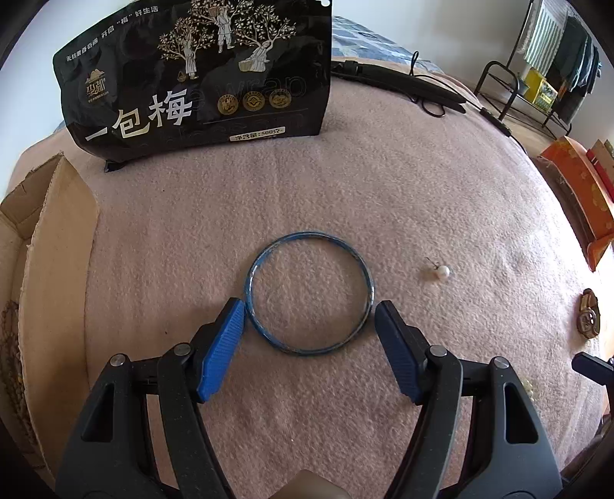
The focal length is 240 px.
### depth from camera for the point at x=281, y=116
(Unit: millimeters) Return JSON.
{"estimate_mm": 166}

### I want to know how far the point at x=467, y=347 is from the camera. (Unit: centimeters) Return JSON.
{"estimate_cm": 11.0}

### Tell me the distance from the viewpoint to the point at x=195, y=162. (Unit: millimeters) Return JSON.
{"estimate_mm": 169}

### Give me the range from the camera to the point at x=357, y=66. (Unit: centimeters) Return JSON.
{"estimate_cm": 24.8}

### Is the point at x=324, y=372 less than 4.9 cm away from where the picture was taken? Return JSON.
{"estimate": false}

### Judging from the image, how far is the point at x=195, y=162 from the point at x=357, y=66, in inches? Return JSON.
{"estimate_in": 9.6}

